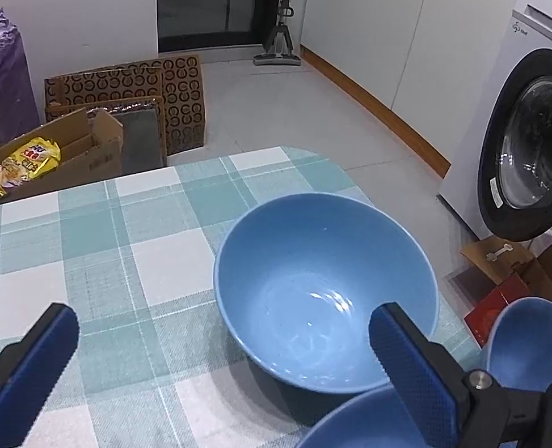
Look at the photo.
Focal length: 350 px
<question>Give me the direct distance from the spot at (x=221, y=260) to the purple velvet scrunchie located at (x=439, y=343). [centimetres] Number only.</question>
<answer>Not in the image.</answer>
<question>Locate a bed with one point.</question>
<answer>No bed visible.</answer>
